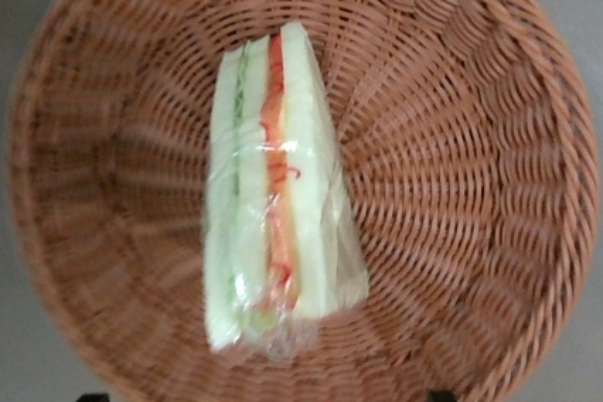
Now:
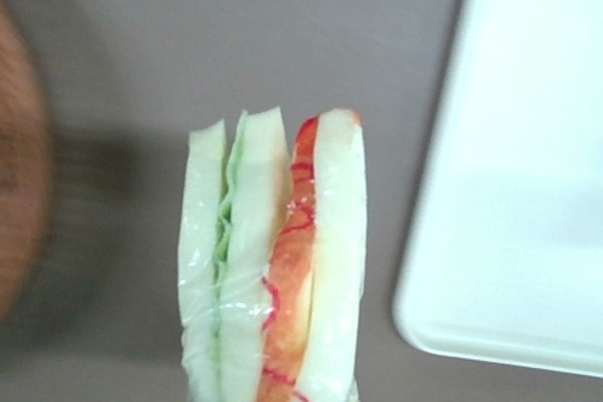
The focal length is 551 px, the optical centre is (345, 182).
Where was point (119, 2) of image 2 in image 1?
out of view
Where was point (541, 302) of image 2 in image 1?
out of view
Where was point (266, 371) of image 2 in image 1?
moved
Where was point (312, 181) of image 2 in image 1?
moved
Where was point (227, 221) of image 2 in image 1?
moved
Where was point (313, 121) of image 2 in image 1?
moved
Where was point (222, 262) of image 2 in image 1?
moved
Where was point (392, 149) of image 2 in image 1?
out of view
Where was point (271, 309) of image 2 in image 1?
moved
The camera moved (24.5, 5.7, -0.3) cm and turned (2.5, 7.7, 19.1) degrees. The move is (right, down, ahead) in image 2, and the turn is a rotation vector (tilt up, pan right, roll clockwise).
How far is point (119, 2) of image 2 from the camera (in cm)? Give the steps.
In image 1: out of view, so can't triangulate
Estimated depth ≈ 32.4 cm
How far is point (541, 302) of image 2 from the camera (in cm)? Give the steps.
In image 1: out of view, so can't triangulate
Estimated depth ≈ 38.1 cm
